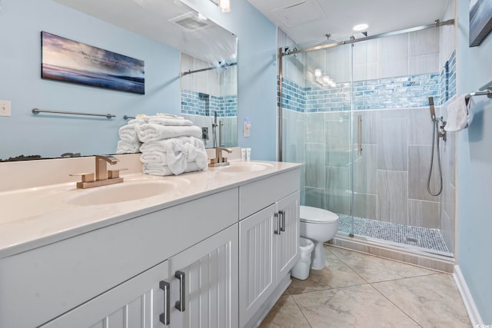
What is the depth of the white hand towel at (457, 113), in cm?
139.3
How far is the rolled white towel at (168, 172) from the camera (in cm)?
126.3
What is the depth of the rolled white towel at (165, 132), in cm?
125.7
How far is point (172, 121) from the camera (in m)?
1.322
